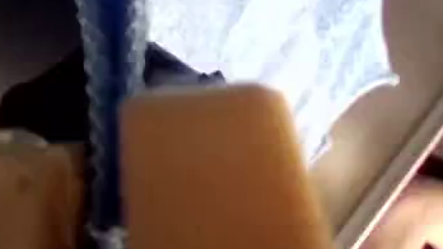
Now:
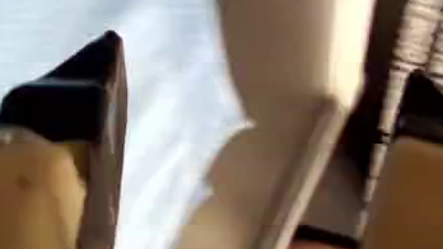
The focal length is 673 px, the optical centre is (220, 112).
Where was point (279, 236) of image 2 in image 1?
[397, 183]
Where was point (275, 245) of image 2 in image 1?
[390, 192]
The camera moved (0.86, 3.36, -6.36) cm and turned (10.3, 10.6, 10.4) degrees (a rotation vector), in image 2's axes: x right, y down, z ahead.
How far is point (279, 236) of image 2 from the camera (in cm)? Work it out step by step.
Match in image 1: (397, 183)
Lens distortion: small
With the camera's turn undone = (397, 183) rotated by (-10.3, -10.6, -10.4) degrees = (293, 282)
Shift in y = 282 − 236 = 46 px
Pixels from centre = 282 − 112 = 170 px
Depth = (focal length × move down − pixels from centre × move ahead) / shift = (673 × 3.36 − 170 × (-6.36)) / 46 = (2261.28 − (-1081.2)) / 46 = 3342.48 / 46 = 72.7 cm
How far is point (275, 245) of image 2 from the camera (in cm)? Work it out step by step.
Match in image 1: (390, 192)
Lens distortion: small
With the camera's turn undone = (390, 192) rotated by (-10.3, -10.6, -10.4) degrees = (289, 292)
Shift in y = 292 − 245 = 47 px
Pixels from centre = 292 − 112 = 180 px
Depth = (focal length × move down − pixels from centre × move ahead) / shift = (673 × 3.36 − 180 × (-6.36)) / 47 = (2261.28 − (-1144.8)) / 47 = 3406.08 / 47 = 72.5 cm
